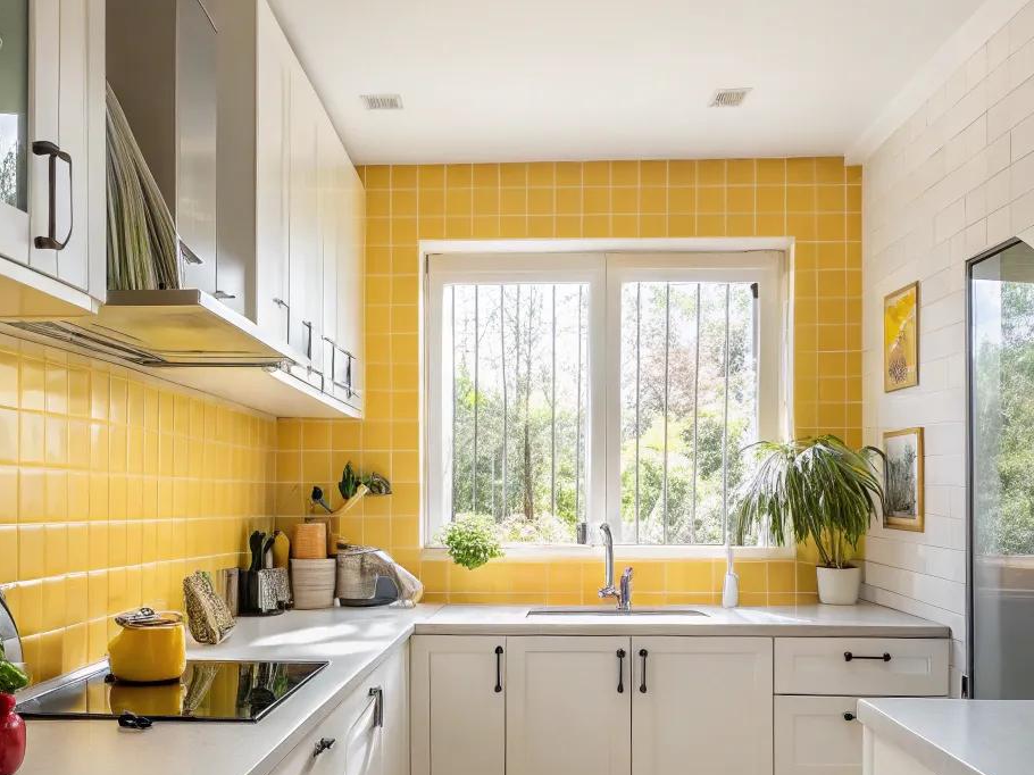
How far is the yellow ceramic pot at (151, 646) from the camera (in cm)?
201.6
